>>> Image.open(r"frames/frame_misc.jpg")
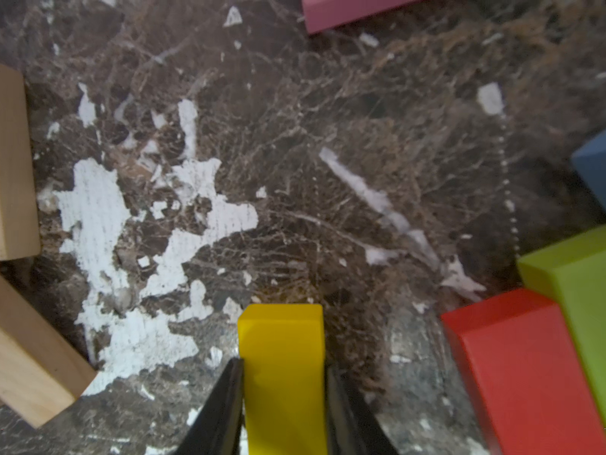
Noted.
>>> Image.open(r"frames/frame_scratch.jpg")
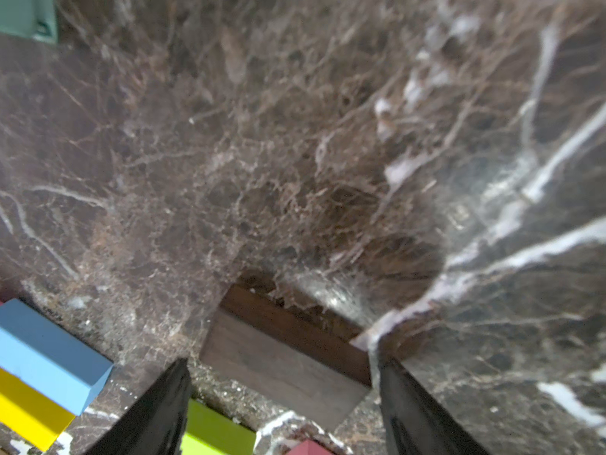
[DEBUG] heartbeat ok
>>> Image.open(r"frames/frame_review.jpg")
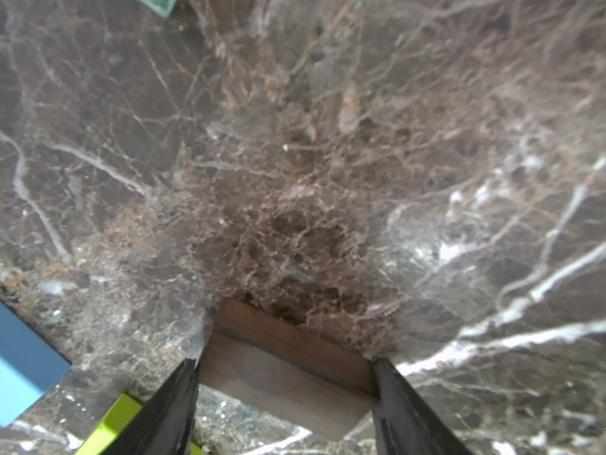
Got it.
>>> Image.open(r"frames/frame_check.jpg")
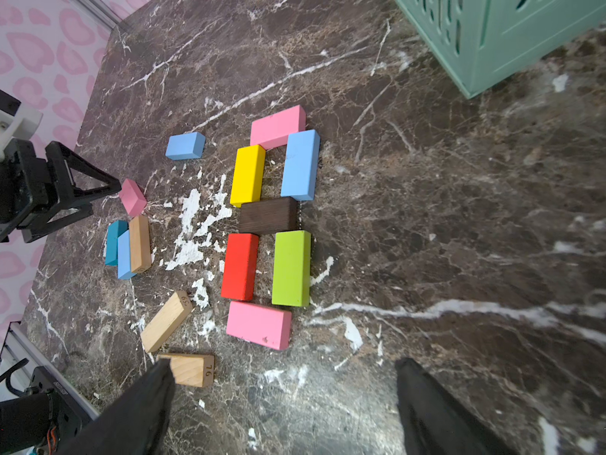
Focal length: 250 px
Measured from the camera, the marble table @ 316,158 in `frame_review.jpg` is 0.082 metres away.
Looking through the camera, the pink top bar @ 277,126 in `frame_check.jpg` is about 0.263 metres away.
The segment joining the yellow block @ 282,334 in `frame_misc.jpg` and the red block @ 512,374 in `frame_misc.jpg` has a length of 0.072 metres.
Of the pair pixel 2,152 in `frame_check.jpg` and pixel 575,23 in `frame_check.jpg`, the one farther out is pixel 2,152 in `frame_check.jpg`.
